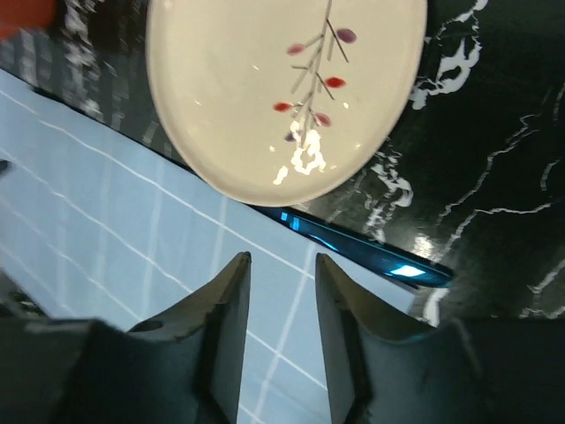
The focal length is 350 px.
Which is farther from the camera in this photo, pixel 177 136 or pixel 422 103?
pixel 177 136

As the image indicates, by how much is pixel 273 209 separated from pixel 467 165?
0.434ft

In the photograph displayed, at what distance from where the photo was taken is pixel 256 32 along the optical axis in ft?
0.76

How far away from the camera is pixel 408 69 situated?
18.1cm

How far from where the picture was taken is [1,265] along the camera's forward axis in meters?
0.58

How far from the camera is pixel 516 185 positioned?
0.583 feet

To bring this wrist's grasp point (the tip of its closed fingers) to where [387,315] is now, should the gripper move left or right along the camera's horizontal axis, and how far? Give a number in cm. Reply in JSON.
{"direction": "right", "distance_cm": 2.6}

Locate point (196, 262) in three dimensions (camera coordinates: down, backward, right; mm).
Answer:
(43, -317, -82)

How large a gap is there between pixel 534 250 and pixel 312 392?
191mm

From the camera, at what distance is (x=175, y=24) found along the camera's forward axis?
26.5 cm

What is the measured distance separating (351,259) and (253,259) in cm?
8.4

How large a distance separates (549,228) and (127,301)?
0.40 metres

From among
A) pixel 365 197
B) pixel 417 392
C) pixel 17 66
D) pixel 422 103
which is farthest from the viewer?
pixel 17 66

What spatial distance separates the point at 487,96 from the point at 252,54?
0.15 m

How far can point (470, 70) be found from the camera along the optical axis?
17.8 cm

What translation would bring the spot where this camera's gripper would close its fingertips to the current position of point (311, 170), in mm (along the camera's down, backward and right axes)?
(-49, -79, 18)

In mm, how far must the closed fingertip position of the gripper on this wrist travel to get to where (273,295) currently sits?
136

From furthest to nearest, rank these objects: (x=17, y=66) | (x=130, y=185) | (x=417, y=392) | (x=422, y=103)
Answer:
(x=17, y=66) → (x=130, y=185) → (x=422, y=103) → (x=417, y=392)

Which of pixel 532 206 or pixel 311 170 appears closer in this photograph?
pixel 532 206

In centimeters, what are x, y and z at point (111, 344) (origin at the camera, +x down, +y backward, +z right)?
(1.3, -3.5, -1.8)

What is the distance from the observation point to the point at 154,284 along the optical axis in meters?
0.36

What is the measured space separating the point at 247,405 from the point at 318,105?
27.4 centimetres

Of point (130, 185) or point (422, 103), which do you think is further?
point (130, 185)

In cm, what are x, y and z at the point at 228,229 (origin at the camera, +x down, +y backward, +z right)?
(1.1, -28.7, -4.8)

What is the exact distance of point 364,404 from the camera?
2.44 inches

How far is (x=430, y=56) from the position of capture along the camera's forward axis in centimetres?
18.6

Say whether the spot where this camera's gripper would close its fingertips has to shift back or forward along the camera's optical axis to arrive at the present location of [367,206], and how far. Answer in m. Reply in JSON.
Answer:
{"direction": "forward", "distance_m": 0.073}
